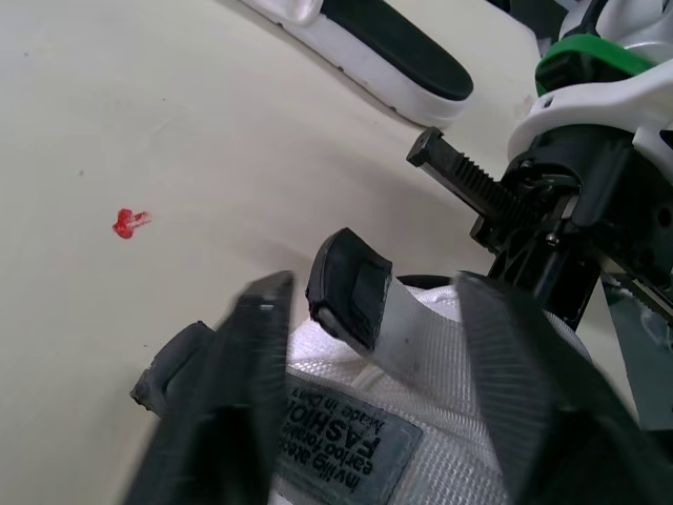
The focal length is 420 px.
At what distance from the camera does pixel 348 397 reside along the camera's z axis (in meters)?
0.090

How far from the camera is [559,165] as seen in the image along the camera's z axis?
0.138 metres

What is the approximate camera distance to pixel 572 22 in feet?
0.563

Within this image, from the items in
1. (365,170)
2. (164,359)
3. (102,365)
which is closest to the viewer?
(164,359)

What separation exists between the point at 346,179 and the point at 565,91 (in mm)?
109

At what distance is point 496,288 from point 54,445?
119mm

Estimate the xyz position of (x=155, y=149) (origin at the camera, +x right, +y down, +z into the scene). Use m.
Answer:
(-0.078, -0.044, 0.175)

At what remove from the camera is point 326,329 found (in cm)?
7.9

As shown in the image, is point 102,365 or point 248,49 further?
point 248,49

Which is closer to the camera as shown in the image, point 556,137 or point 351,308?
point 351,308

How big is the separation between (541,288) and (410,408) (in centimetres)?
7.0

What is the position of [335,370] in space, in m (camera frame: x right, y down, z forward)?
(0.000, 0.029, 0.100)

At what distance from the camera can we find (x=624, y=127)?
0.424 ft

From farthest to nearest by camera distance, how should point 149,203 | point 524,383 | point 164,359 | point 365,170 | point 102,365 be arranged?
point 365,170 → point 149,203 → point 102,365 → point 164,359 → point 524,383

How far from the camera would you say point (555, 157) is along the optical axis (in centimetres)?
14.0

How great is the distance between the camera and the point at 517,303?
0.275 ft

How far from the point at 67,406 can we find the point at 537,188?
0.169 meters

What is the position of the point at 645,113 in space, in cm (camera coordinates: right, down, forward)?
(9.2, -4.2, 12.2)

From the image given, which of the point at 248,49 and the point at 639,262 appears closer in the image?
the point at 639,262

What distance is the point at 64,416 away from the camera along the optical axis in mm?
112

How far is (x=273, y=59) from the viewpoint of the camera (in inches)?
9.92

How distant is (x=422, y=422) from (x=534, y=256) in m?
0.079

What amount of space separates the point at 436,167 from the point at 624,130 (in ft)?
0.194
